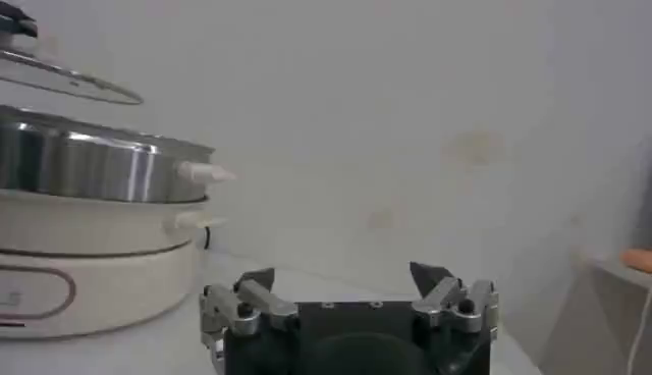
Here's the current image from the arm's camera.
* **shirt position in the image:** not in view
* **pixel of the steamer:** x=93, y=163
